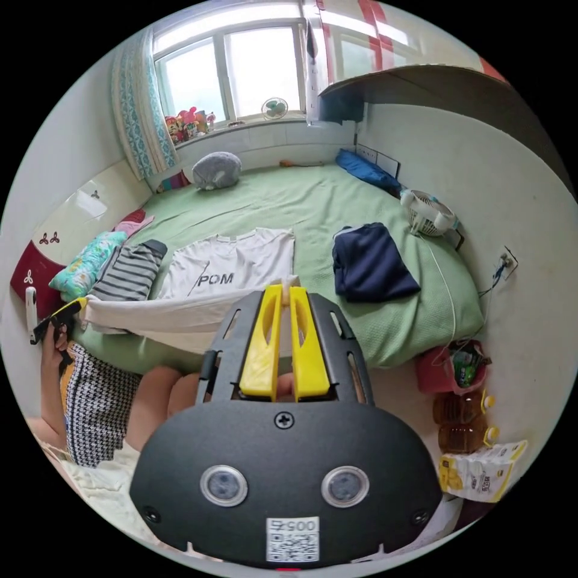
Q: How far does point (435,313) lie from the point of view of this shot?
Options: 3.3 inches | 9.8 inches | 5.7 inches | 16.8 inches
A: 16.8 inches
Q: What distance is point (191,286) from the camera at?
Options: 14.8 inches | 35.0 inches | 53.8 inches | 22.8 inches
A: 22.8 inches
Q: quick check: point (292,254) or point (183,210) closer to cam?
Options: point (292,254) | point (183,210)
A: point (292,254)
